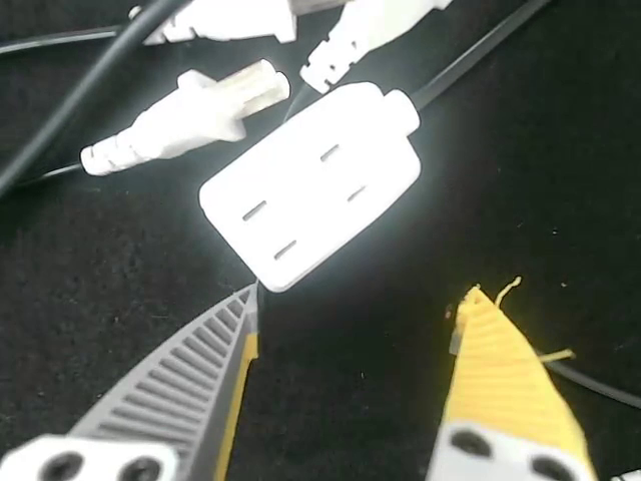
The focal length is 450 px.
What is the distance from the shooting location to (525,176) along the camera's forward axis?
0.131 metres

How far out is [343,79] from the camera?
0.395ft

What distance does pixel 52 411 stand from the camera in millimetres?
137

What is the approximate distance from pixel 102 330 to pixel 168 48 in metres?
0.080

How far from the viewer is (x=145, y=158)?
0.372 feet

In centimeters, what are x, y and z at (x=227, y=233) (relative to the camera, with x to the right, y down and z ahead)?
(-1.9, 0.0, 10.5)

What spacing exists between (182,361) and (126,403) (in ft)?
0.047

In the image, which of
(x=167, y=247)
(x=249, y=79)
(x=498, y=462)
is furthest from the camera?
(x=167, y=247)

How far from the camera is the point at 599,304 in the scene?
0.141 meters

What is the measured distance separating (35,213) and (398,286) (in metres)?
0.103

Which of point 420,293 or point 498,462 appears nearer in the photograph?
point 498,462

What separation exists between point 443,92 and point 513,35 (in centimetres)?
2.3

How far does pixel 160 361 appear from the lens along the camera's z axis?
95 millimetres

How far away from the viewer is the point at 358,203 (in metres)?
0.107

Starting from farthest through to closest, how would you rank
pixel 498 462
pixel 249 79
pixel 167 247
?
pixel 167 247, pixel 249 79, pixel 498 462

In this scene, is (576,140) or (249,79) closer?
(249,79)

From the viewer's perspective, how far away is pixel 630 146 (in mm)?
131

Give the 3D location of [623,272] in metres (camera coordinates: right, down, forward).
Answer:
(0.096, 0.011, 0.139)

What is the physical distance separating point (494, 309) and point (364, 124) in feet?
0.187

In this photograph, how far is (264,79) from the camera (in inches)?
3.99

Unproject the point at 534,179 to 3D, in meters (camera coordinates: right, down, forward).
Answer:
(0.065, -0.016, 0.131)

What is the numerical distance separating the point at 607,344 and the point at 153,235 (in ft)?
0.468

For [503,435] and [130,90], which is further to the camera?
[130,90]
